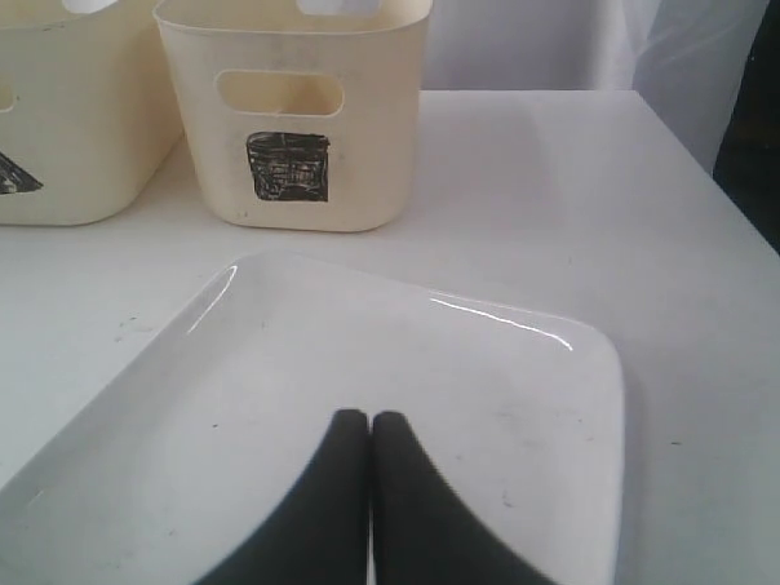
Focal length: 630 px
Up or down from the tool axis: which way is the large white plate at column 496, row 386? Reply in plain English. In the tool frame, pointing straight at the large white plate at column 496, row 386 requires the gripper to move down.
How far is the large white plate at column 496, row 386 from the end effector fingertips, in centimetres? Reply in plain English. The distance separating the large white plate at column 496, row 386 from the fingertips is 23.6 centimetres.
